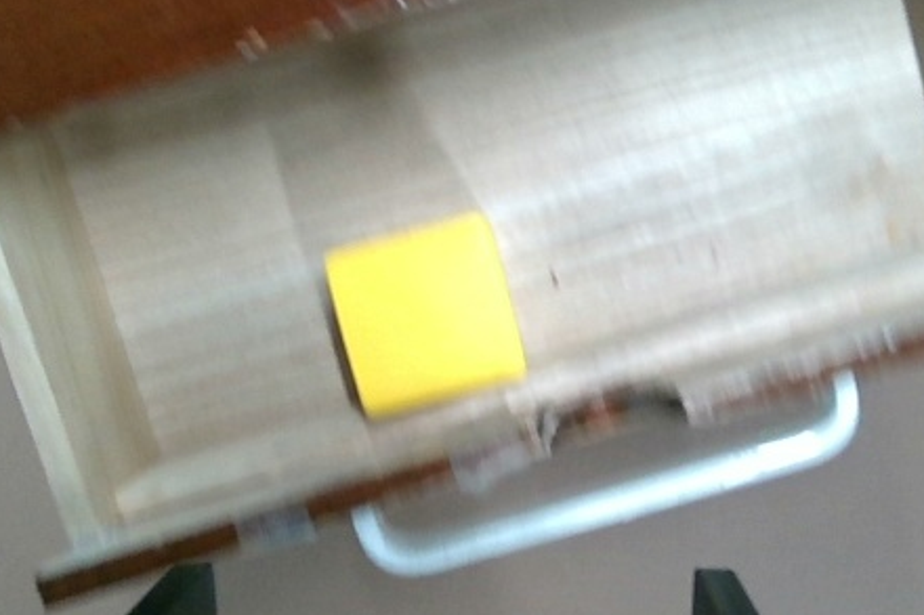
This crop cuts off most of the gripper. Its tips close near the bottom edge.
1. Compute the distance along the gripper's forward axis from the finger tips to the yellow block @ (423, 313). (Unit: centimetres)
9.1 cm.
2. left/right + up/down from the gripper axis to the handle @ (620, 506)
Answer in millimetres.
Right: 47 mm, then down: 23 mm.
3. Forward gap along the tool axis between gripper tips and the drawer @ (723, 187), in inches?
5.0 in.
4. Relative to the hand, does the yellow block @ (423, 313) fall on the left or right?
Left.
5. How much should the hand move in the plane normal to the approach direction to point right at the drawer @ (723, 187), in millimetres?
Right: 84 mm, then up: 82 mm.
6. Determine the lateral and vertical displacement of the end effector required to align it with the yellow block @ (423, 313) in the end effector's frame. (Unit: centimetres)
Left: 1.7 cm, then up: 4.3 cm.
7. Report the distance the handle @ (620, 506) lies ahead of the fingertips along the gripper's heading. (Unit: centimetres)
10.3 cm.
